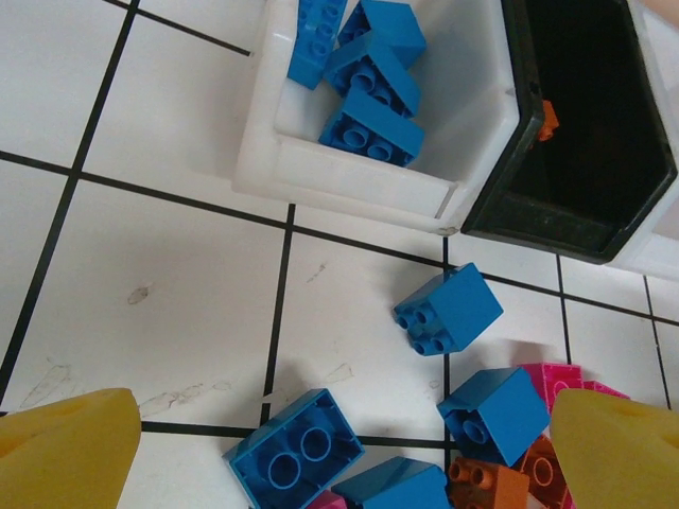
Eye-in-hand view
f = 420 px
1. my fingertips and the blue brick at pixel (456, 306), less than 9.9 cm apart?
No.
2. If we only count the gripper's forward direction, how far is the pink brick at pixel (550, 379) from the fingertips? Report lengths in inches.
About 4.4 in.
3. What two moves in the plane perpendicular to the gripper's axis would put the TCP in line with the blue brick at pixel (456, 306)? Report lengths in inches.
2.3 in right / 1.7 in down.
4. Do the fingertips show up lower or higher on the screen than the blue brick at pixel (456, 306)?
Lower.
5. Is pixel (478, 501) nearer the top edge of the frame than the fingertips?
No.
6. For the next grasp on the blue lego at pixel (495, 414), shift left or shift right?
Right.
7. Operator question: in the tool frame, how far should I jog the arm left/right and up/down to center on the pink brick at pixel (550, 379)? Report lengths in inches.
4.7 in right / 3.7 in down.
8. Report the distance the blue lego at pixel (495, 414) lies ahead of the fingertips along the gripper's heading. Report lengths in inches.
About 3.1 in.
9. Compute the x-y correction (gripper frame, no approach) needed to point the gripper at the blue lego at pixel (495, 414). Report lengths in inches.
2.9 in right / 3.3 in down.
